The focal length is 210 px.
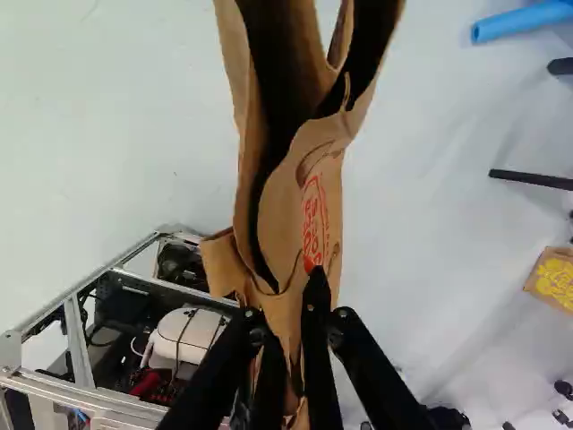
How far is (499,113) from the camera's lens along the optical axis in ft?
2.216

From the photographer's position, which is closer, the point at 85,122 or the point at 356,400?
the point at 85,122

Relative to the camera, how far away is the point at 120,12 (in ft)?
1.831

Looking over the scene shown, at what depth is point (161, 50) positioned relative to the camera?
0.595 meters

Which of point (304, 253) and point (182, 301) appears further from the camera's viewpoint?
point (182, 301)

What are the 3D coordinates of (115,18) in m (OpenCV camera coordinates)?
(-0.502, -0.575, 0.562)

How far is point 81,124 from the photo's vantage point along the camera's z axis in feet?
2.147

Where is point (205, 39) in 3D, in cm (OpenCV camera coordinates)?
(-25.5, -52.0, 59.0)

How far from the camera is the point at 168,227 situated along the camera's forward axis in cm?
77.9

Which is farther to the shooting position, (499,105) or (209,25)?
(499,105)

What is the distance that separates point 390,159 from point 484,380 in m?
1.384

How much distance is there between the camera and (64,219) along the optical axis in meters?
0.751

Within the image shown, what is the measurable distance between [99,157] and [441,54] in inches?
43.95

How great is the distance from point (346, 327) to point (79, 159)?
38.53 inches

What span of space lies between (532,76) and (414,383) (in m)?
1.422

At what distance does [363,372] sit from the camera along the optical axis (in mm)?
97

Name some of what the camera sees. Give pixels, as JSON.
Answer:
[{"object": "paper bag", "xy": [304, 179]}]

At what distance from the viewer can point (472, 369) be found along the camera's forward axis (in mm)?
1115
